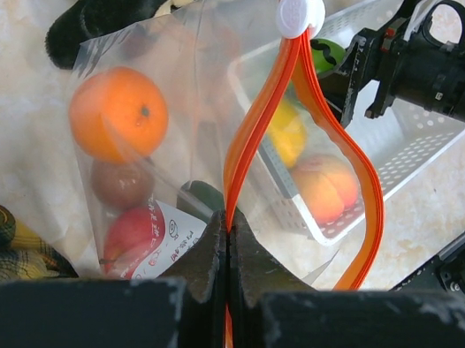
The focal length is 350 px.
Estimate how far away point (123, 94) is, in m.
0.26
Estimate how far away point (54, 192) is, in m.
0.34
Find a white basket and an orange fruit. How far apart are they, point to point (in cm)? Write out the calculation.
White basket: pixel (401, 141), depth ~ 50.9 cm
Orange fruit: pixel (118, 115), depth ~ 26.2 cm
Difference across the image ~ 34.1 cm
Depth difference = 50.9 - 26.2 = 24.7 cm
Straight-line distance = sqrt(difference across the image**2 + depth difference**2) = sqrt(34.1**2 + 24.7**2) = 42.1 cm
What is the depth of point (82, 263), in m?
0.34
